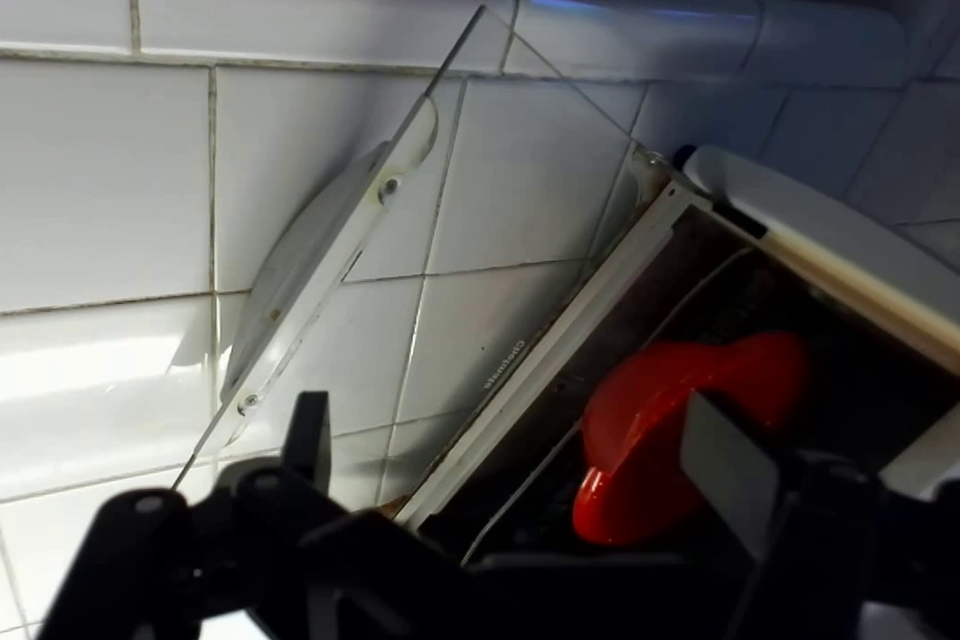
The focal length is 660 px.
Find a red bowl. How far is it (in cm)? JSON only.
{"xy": [639, 469], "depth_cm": 33.5}
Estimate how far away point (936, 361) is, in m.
0.270
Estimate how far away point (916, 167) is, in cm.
49.7
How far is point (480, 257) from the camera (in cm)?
36.5
